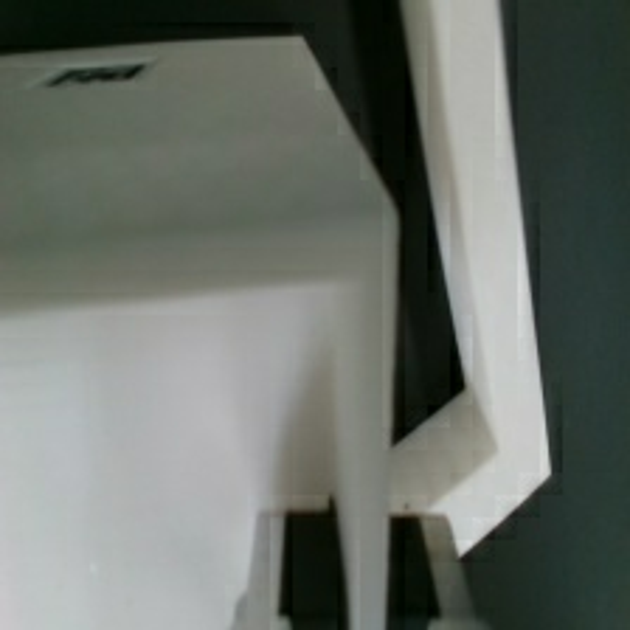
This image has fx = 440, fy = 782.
Which is nearer to the camera, would you say: the point at (437, 158) or the point at (549, 459)?
(A) the point at (549, 459)
(B) the point at (437, 158)
(B) the point at (437, 158)
Between the point at (493, 544) and the point at (502, 499), which is nearer the lens?
(A) the point at (493, 544)
(B) the point at (502, 499)
(B) the point at (502, 499)
